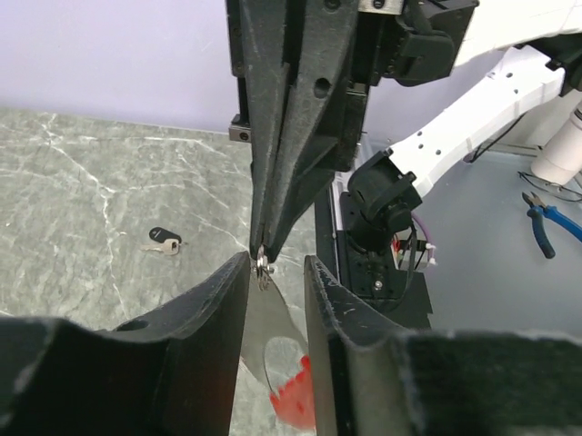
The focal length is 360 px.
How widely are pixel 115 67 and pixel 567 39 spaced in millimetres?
670

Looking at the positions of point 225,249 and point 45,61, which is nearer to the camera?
point 225,249

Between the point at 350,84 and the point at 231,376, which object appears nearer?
the point at 231,376

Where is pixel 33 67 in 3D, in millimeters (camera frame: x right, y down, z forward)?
(-469, -279, 643)

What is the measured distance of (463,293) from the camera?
513 mm

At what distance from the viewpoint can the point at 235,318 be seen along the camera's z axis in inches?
4.29

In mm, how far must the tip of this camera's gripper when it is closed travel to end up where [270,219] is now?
19

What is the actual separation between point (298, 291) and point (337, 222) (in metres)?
0.142

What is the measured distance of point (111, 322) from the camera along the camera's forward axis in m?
0.417

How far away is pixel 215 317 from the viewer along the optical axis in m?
0.084

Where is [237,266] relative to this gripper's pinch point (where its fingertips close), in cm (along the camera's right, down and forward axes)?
(-1.2, -0.1, -2.4)

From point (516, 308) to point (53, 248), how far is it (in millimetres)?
651

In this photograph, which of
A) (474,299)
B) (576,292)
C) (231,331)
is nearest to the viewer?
(231,331)

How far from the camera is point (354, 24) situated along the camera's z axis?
0.145 metres

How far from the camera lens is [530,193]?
69.1 cm

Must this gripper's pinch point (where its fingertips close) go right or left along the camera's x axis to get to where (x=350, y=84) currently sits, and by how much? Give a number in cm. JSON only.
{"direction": "right", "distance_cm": 3.7}

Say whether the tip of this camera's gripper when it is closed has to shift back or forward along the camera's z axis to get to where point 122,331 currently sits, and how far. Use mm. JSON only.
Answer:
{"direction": "back", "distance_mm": 81}

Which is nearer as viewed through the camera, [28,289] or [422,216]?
[28,289]

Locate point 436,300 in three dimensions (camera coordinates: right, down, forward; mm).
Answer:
(207, 113, 499)

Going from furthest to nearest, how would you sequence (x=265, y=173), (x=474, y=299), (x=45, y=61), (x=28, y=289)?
(x=45, y=61) → (x=474, y=299) → (x=28, y=289) → (x=265, y=173)

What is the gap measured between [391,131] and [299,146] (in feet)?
2.119

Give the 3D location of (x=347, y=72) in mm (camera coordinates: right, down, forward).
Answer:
(27, -69, 165)

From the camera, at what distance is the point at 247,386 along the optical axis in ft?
1.289

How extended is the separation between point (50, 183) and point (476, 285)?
26.22 inches

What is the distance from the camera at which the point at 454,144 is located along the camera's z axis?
40.8cm

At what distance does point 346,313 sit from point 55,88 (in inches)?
31.29

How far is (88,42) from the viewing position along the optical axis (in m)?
0.609
